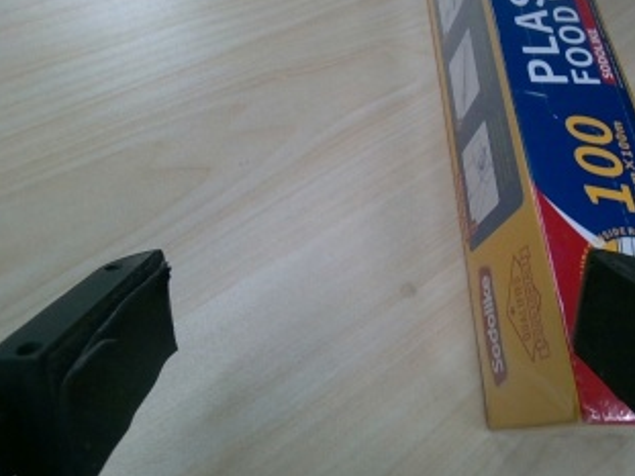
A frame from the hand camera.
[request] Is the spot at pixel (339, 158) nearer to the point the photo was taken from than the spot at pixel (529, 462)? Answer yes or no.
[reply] no
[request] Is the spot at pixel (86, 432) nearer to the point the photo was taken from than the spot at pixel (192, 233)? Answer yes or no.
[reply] yes
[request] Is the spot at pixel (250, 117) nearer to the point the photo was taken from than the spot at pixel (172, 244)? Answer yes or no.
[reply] no
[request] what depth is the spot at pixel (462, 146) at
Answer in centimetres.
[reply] about 18.5 cm
